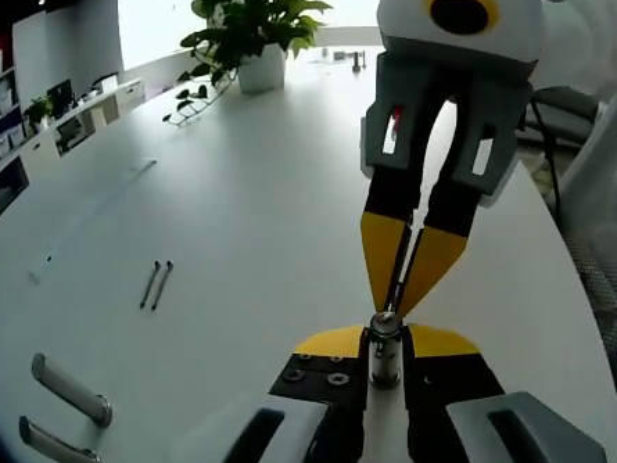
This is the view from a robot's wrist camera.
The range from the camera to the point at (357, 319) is 7.4 inches.
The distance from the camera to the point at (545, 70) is 4.7 inches.
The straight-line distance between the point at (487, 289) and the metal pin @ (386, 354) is 4.4 inches.
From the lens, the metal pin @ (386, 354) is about 4.9 inches away.
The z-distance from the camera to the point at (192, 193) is 13.7 inches.
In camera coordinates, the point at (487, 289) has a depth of 7.2 inches.
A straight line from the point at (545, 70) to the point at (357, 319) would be 8.3 inches long.
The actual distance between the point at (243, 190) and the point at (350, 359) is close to 10.9 inches.
